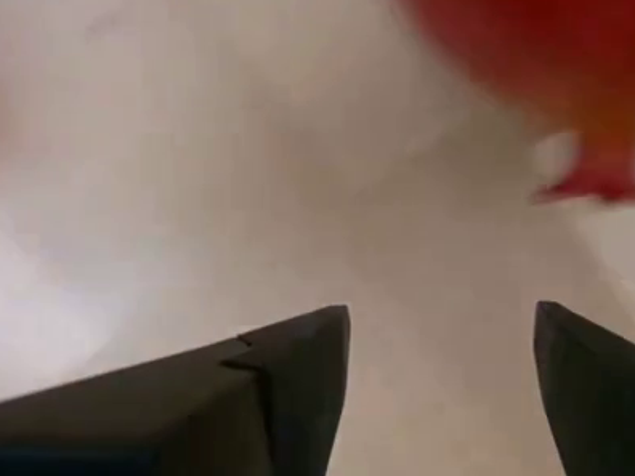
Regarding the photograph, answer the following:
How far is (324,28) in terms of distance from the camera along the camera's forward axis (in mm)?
129

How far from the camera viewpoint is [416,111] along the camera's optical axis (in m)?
0.131

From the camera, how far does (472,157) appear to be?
5.22 inches

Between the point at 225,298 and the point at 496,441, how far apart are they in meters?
0.101

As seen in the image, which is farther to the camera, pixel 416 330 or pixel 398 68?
pixel 416 330

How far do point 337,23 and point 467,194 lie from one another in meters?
0.055

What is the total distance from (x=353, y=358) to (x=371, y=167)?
0.063 metres

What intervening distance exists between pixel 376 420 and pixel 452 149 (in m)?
0.095

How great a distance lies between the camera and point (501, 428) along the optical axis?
0.162 metres

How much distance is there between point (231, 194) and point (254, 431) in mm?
98

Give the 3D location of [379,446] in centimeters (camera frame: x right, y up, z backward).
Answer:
(2.2, -7.2, -17.6)

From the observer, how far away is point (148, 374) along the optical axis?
0.208 feet

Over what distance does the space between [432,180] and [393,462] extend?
0.103 meters

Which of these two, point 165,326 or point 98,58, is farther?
point 165,326

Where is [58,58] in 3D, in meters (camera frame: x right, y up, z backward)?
(-0.068, 0.048, -0.148)

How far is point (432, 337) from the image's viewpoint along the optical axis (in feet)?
0.510

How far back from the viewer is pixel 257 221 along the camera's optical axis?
0.154m

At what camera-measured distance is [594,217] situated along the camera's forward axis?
13.1cm

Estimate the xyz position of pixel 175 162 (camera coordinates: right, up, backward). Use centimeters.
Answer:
(-3.9, 2.1, -15.2)

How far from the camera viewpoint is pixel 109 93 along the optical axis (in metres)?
0.149

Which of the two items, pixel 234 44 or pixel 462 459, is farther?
pixel 462 459
